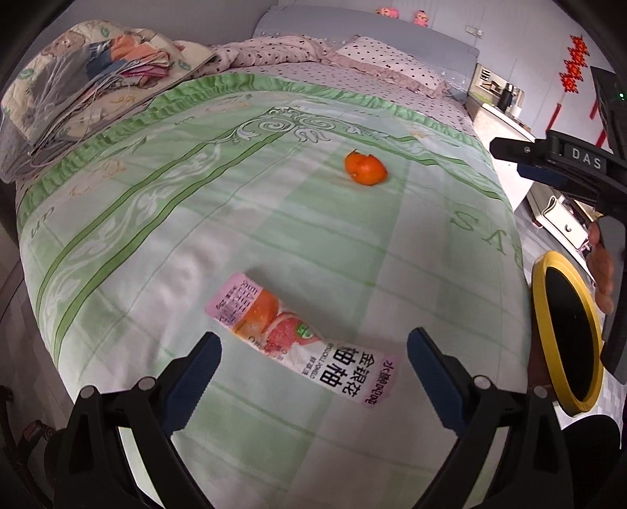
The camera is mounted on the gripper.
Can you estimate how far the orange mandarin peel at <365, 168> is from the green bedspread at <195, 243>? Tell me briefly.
21.9 cm

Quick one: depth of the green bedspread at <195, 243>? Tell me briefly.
20.8 cm or so.

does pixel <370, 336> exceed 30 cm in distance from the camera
No.

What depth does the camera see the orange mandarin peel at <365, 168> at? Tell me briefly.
Estimated at 28.5 cm.

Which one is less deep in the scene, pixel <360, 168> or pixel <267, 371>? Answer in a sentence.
That would be pixel <267, 371>.

